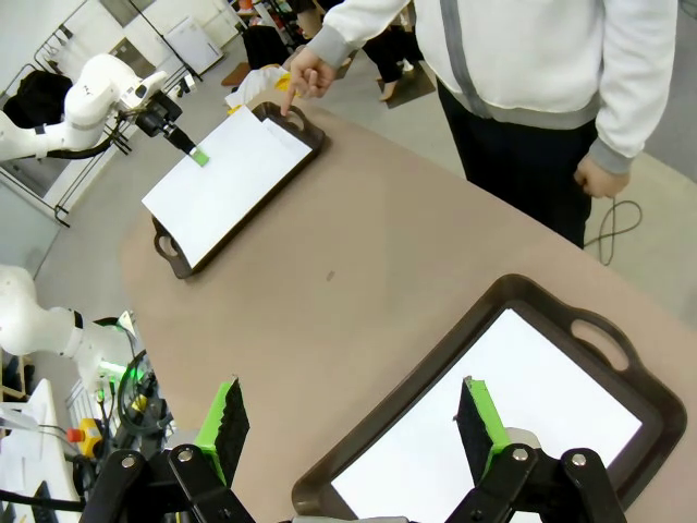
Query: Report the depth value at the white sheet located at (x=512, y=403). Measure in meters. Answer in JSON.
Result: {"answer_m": 0.392}
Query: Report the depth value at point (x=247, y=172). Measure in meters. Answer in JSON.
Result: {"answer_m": 0.769}
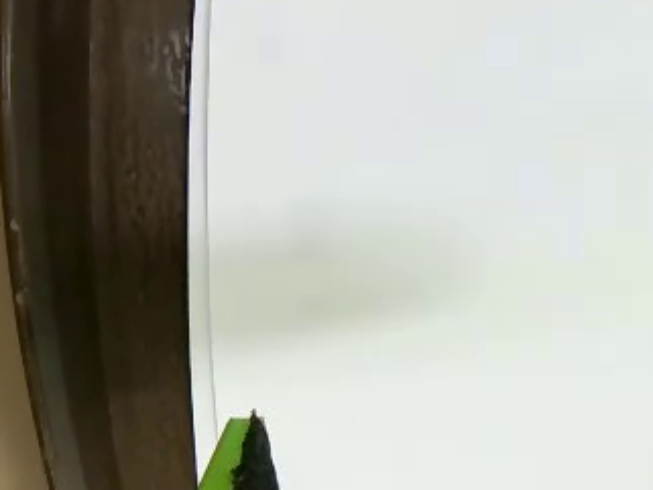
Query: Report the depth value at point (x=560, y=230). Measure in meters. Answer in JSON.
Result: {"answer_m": 0.219}
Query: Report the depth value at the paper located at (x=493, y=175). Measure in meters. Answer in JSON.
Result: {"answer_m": 0.203}
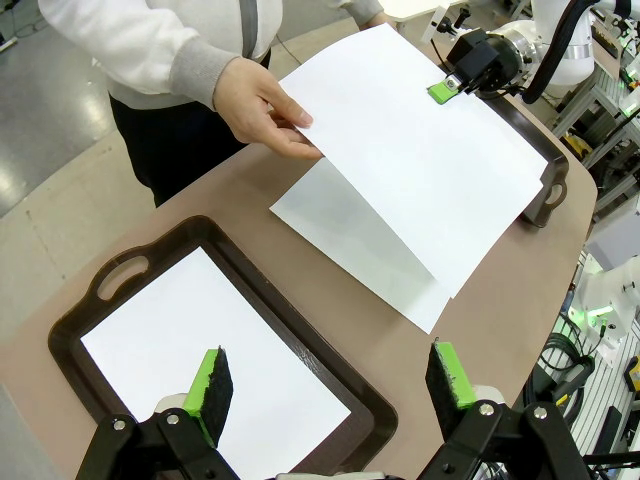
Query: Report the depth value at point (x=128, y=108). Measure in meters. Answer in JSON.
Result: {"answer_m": 0.559}
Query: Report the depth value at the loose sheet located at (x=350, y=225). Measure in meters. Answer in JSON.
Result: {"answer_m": 0.544}
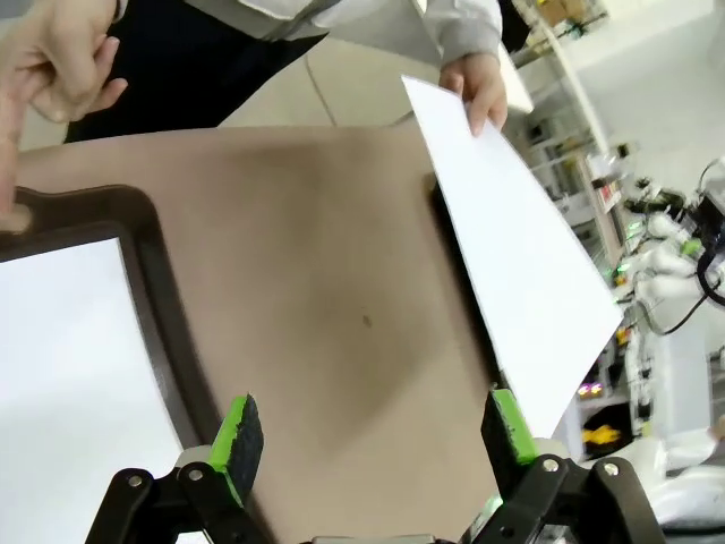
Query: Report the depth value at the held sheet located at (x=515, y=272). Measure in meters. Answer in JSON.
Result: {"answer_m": 0.320}
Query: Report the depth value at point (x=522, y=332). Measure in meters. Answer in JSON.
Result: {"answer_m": 0.297}
